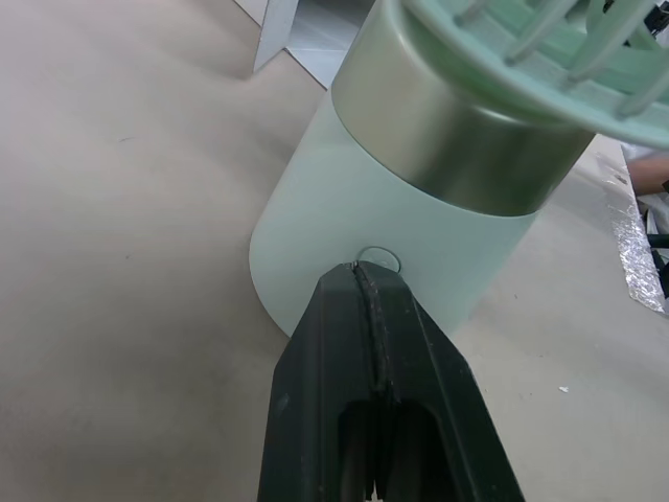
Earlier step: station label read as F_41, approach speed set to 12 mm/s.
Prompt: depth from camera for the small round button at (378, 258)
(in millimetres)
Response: 102

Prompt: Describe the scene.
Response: A dark gripper with its fingers together points at a round button on a pale green device that looks like a small fan. The device has a metallic band and a slatted grille, and it stands on a plain, light-coloured surface. Part of a white object is at the top, and a strip of shiny, silvery material is on the right.

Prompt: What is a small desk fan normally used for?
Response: It is used to blow air and keep someone cool.

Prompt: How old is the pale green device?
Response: Can't tell from the photo.

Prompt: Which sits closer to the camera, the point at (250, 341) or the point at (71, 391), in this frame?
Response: point at (71, 391)

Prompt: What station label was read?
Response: F_41

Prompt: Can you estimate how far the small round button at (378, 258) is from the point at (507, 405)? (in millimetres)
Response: 76

